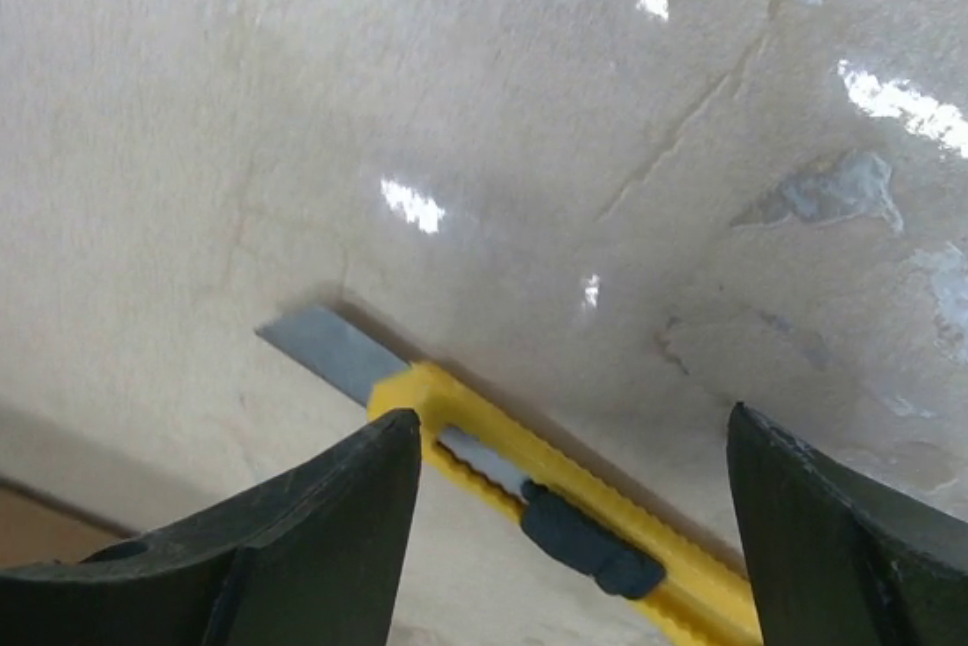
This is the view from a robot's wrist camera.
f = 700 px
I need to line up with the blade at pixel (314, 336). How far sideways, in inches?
left by 2.4
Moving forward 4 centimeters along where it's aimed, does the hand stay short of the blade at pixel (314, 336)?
No.
